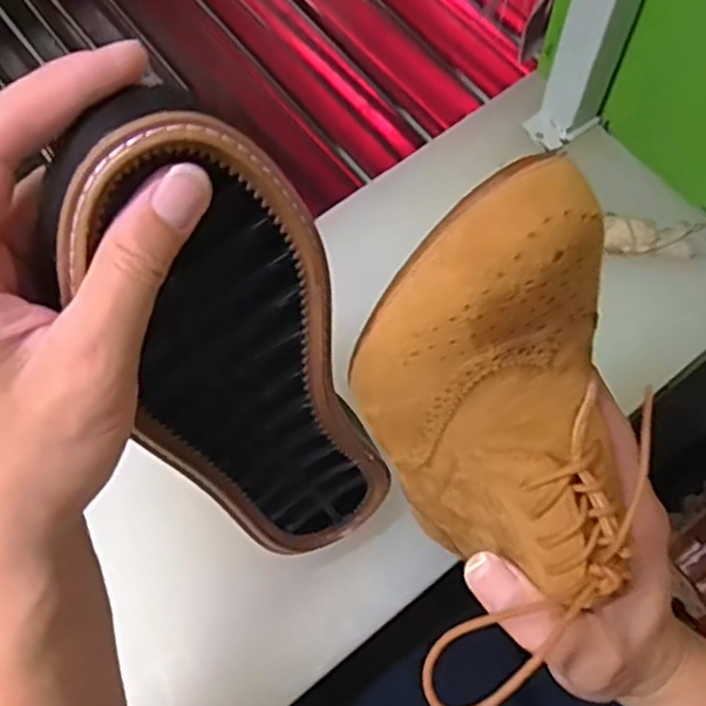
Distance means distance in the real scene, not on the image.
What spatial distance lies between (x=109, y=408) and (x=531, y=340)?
131 mm

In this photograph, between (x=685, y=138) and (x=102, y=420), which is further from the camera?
(x=685, y=138)

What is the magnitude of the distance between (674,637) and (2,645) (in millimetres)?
281

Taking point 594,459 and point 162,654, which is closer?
point 594,459

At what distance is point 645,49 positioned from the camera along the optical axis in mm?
464

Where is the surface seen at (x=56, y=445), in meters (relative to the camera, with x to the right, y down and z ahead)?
(-0.088, 0.027, 0.214)

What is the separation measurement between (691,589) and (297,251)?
1.776 feet

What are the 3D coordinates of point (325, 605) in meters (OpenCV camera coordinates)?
(-0.016, 0.146, 0.418)

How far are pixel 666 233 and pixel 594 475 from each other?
0.29 m

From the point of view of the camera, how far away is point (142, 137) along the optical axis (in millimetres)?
214

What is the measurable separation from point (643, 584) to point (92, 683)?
0.729 feet

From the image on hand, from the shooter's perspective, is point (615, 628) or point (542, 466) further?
point (615, 628)

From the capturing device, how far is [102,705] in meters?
0.27

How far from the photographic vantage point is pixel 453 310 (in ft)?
0.66

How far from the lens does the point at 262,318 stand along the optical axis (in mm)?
293

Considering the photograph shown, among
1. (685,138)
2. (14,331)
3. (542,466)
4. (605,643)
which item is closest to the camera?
(14,331)

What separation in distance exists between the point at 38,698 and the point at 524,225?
21.3cm

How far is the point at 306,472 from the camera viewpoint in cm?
37.4

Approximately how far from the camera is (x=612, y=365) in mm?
769

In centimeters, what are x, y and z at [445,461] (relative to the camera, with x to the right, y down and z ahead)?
(3.4, 4.0, 26.6)

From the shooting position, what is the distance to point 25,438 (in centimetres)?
21.0

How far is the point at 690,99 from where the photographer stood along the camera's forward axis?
462 mm

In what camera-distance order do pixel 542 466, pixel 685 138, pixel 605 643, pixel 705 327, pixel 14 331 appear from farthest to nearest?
pixel 705 327 → pixel 685 138 → pixel 605 643 → pixel 542 466 → pixel 14 331
